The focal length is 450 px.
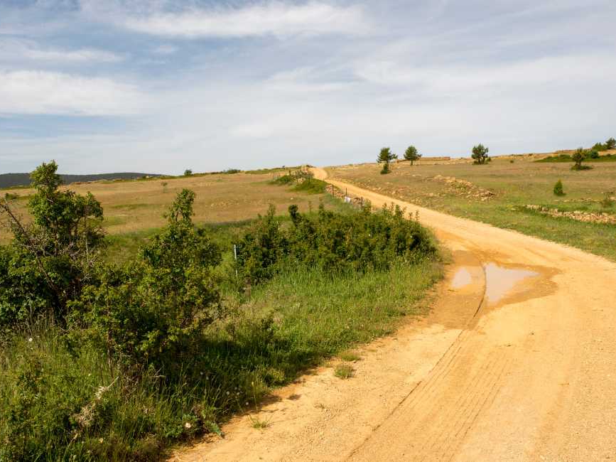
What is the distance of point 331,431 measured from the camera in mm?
4539

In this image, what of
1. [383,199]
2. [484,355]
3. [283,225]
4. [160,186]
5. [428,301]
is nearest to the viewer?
[484,355]

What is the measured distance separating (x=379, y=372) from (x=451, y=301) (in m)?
3.84

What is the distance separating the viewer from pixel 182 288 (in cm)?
524

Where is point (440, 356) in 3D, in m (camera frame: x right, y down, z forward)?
(1.88, 1.78, 6.36)

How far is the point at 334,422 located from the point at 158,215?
106 feet

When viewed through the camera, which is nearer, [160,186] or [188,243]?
[188,243]

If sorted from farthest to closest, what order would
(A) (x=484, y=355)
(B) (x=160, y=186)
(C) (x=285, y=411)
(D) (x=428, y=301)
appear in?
(B) (x=160, y=186)
(D) (x=428, y=301)
(A) (x=484, y=355)
(C) (x=285, y=411)

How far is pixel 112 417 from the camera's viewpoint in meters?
4.20

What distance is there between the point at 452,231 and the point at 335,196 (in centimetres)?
1842

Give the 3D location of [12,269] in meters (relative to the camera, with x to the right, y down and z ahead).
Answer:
(-4.03, 0.52, 6.09)

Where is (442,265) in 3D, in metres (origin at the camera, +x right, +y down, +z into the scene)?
(3.73, 0.95, 12.35)

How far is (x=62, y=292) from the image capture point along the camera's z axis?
20.8ft

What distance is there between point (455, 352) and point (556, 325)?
7.19ft

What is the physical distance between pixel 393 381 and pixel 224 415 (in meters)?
2.13

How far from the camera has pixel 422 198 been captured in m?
32.9

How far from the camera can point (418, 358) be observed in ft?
20.8

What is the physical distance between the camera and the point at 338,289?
952 cm

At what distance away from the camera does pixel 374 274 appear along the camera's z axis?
35.1 ft

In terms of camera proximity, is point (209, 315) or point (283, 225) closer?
point (209, 315)

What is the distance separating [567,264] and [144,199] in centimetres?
4577

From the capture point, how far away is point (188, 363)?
17.0ft
